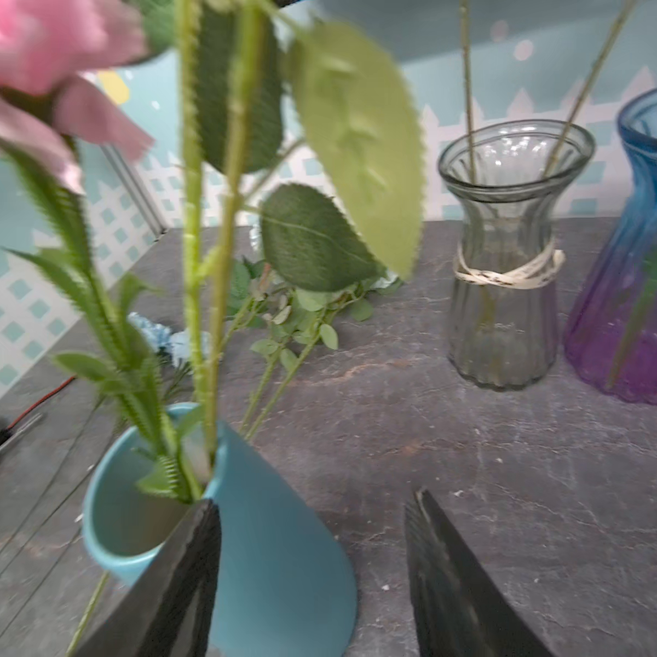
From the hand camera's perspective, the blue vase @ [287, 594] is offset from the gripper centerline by 0.12 m down.
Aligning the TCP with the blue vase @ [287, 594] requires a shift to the left.
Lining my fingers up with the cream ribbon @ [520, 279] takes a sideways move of 0.17 m to the right.
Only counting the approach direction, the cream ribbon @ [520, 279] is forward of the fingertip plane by 0.21 m.
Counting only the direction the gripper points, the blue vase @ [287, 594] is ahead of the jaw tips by 0.05 m.
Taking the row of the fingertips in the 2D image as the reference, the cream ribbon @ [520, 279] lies above it.
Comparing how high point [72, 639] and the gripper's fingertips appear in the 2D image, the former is lower.
